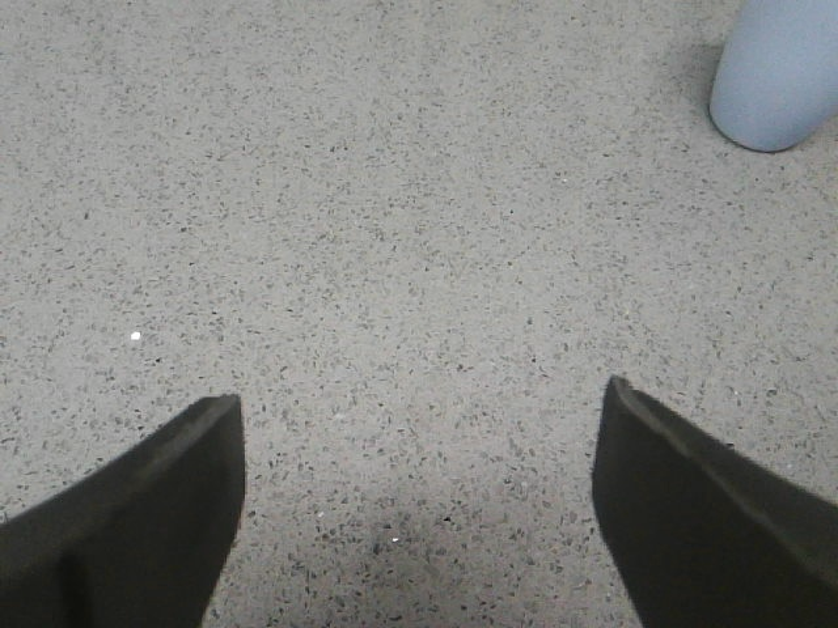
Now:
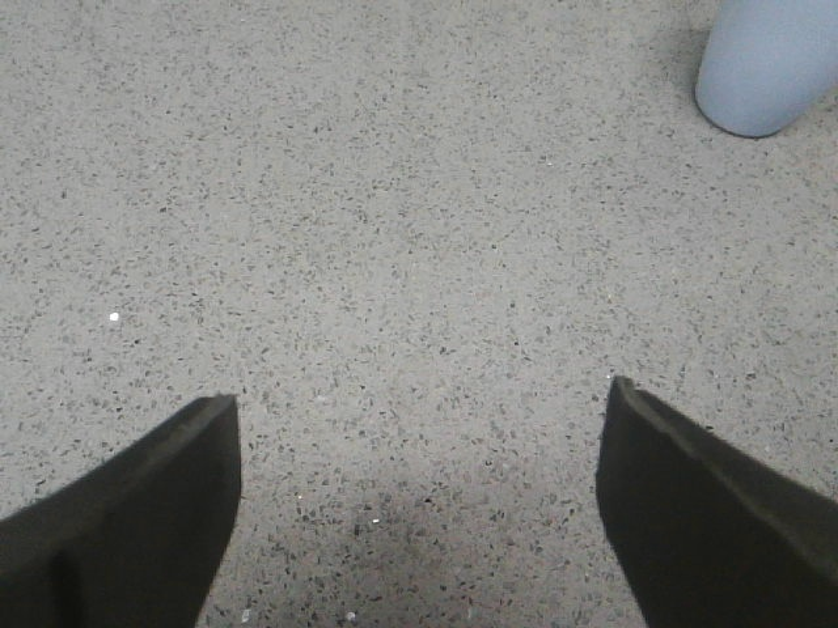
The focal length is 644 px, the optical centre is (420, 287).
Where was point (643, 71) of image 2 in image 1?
[657, 87]
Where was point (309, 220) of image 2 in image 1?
[327, 238]
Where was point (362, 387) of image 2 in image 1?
[380, 405]
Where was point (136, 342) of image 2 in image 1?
[158, 360]
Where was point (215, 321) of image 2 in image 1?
[235, 339]
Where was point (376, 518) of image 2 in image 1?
[395, 537]
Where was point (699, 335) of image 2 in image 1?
[718, 351]
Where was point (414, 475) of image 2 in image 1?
[433, 493]
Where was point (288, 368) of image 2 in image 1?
[307, 386]
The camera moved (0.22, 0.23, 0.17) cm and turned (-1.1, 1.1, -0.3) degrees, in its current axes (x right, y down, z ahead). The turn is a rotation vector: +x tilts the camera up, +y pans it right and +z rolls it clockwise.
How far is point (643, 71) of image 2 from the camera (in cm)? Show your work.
Match in image 1: (657, 87)
Lens distortion: small
With the camera's turn undone = (657, 87) rotated by (1.1, -1.1, 0.3) degrees = (646, 76)
Shift in y = 76 − 71 = 5 px, too small to triangulate
Estimated depth ≈ 38.4 cm
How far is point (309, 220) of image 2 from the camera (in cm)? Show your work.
Match in image 1: (327, 238)
Lens distortion: small
With the camera's turn undone = (327, 238) rotated by (1.1, -1.1, 0.3) degrees = (314, 225)
Shift in x = 314 − 309 = 5 px, too small to triangulate
Estimated depth ≈ 31.4 cm
